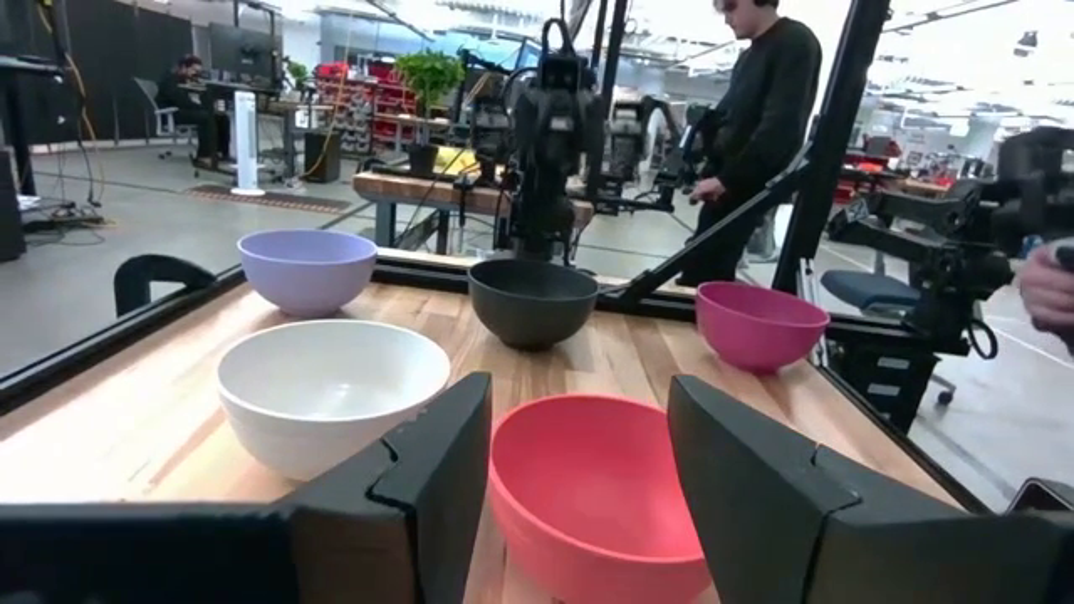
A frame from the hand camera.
Input: Would a 8.2 in slot accommodate the black bowl located at (546, 316) widthwise? Return a boolean.
Output: True
Input: In this image, which is closer: the white bowl located at (326, 380) or the red bowl located at (762, 326)?
Output: white bowl
Input: Can the hand, opened 3.5 in, get around the red bowl located at (762, 326)? Return a boolean.
Output: False
